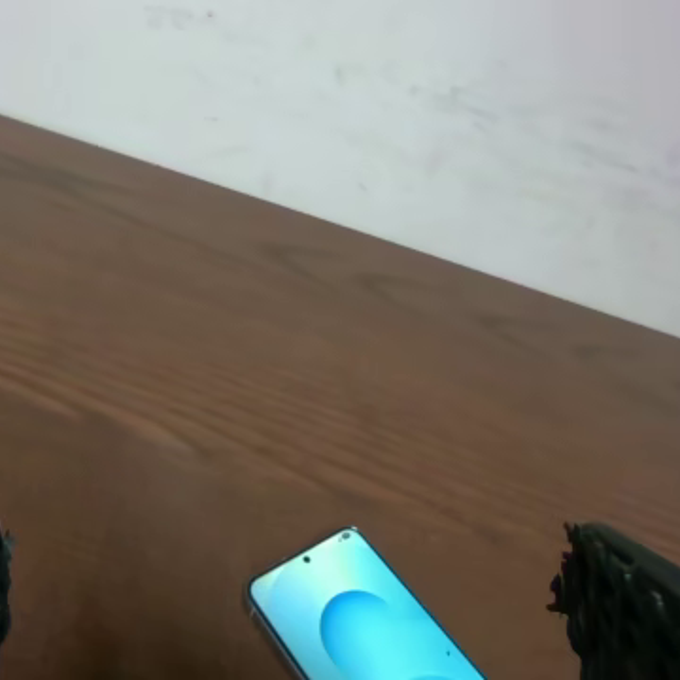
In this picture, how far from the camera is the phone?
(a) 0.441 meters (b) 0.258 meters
b
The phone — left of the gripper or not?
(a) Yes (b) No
b
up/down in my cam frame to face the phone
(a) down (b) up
a
